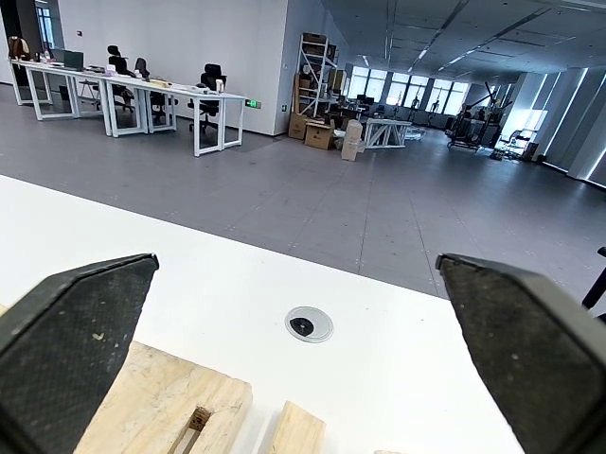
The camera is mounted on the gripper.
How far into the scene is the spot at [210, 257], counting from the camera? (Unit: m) Around 0.430 m.
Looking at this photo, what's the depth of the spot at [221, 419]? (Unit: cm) Depth: 20.9 cm.
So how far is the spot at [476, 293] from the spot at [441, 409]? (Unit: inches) Approximately 10.2 in.
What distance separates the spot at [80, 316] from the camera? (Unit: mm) Approximately 63 mm.
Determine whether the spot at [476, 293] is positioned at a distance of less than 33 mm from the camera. Nope
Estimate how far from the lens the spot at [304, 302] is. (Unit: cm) The spot at [304, 302] sits about 37.3 cm away.
